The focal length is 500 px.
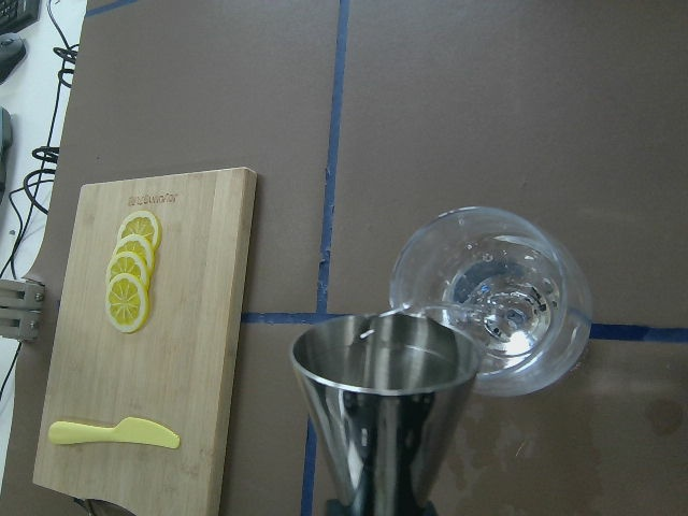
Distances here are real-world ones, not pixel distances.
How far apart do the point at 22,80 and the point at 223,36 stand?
0.596 m

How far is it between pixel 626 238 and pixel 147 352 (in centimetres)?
42.2

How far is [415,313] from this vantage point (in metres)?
0.204

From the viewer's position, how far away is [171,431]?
1.487ft

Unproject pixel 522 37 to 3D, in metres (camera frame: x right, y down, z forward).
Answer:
(0.142, -0.178, 0.396)

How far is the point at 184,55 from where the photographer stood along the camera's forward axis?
0.569m

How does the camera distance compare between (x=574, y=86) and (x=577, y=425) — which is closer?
(x=577, y=425)

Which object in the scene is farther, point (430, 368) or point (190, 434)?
point (190, 434)

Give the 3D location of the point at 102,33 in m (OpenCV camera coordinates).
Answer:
(-0.315, -0.296, 0.649)

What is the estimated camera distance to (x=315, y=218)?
0.450 metres

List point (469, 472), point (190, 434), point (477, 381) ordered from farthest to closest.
point (190, 434), point (469, 472), point (477, 381)

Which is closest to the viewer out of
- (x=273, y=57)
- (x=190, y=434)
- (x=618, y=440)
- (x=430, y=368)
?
(x=430, y=368)

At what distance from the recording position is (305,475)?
0.407 meters

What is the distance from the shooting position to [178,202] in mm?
507

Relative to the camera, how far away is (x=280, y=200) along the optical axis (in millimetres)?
471

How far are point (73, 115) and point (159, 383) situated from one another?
1.279ft

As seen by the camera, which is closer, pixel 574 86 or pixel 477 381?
pixel 477 381

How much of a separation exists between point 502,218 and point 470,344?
4.9 cm

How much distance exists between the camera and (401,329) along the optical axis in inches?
7.36

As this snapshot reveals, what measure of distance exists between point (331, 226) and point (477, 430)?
0.204 meters

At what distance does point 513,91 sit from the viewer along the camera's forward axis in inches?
15.42

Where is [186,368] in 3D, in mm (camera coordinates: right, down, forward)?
(-146, 99, 461)

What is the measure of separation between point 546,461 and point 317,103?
0.354 meters
